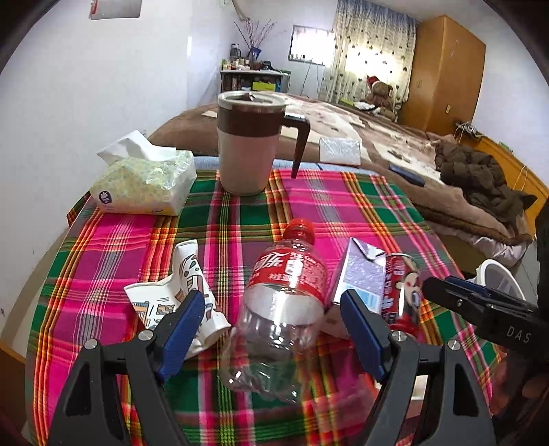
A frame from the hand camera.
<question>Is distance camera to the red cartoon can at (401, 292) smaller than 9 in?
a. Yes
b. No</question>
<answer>a.</answer>
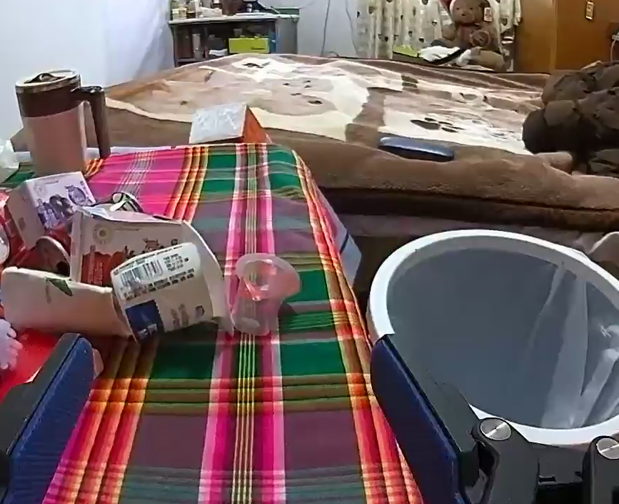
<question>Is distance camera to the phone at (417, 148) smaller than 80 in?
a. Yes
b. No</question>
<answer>a.</answer>
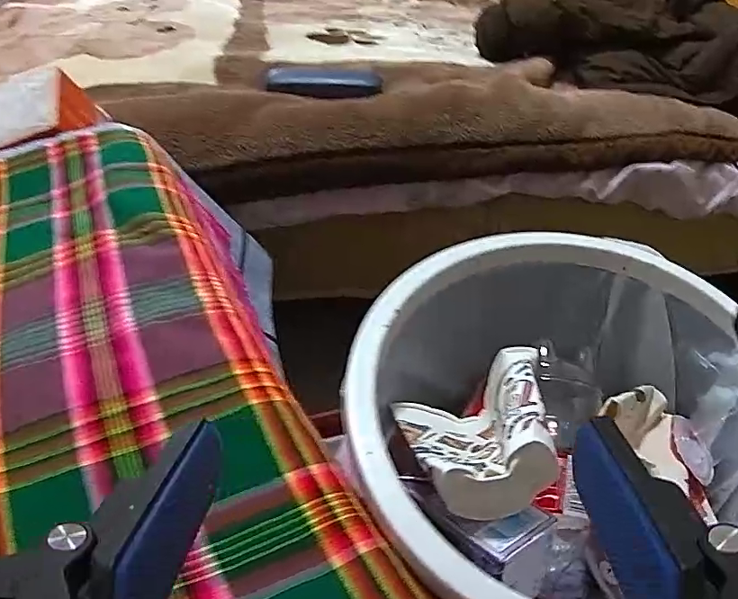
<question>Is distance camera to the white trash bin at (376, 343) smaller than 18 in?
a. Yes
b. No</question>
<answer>a.</answer>
